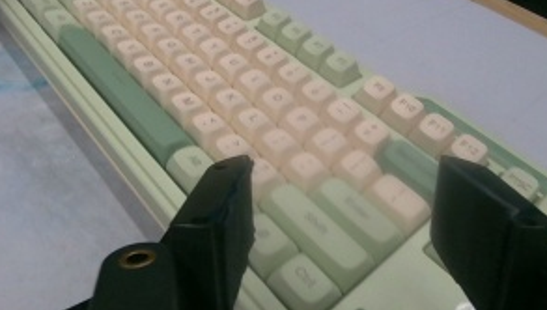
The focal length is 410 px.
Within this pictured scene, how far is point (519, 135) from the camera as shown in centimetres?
25.5

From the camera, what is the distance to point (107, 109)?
0.21 m

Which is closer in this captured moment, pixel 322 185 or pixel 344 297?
pixel 344 297

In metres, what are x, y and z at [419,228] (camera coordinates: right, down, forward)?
(0.061, 0.031, 0.164)

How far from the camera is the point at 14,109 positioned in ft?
0.77

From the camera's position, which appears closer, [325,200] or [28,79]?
[325,200]

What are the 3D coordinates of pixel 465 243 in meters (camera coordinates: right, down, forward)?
(0.043, 0.020, 0.086)

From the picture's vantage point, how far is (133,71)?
8.83 inches

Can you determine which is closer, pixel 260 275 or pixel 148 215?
pixel 260 275

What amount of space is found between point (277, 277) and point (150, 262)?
8.0 centimetres

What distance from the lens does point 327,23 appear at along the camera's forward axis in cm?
33.8

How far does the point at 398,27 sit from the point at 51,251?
303 mm

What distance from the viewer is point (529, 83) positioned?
30.2 cm

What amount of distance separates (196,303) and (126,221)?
123mm

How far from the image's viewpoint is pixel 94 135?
0.694ft

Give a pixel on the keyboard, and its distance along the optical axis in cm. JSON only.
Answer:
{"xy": [290, 127], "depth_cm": 19.8}

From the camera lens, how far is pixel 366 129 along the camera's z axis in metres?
0.19

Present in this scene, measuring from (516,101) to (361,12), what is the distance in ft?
0.50
